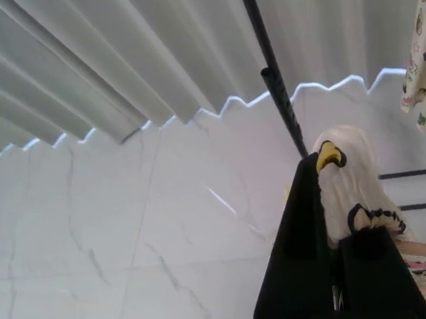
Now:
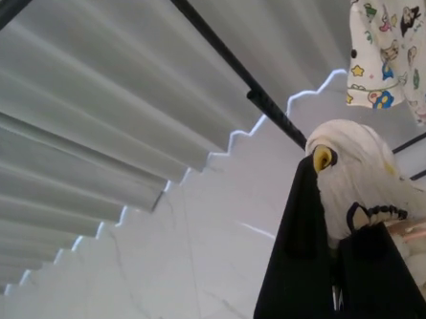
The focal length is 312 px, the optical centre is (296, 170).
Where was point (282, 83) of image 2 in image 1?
[300, 70]
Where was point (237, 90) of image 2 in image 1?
[254, 61]
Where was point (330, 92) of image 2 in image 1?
[341, 95]
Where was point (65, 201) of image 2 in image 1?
[33, 99]
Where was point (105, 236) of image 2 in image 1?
[64, 149]
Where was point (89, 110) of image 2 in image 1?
[92, 17]
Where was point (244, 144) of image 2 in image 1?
[238, 113]
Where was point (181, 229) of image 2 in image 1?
[144, 172]
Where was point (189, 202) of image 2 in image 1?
[162, 149]
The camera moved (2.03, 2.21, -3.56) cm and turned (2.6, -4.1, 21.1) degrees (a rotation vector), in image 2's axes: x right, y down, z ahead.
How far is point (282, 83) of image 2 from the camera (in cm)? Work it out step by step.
In image 1: (300, 70)
Lens distortion: small
Without the rotation = (300, 70) rotated by (-2.6, 4.1, -21.1) degrees = (288, 86)
Disparity in x = 288 - 282 = 6 px, too small to triangulate
Depth ≈ 149.8 cm
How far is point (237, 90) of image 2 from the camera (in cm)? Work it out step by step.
In image 1: (254, 61)
Lens distortion: small
Without the rotation = (254, 61) rotated by (-2.6, 4.1, -21.1) degrees = (244, 95)
Disparity in x = 244 - 237 = 7 px, too small to triangulate
Depth ≈ 143.5 cm
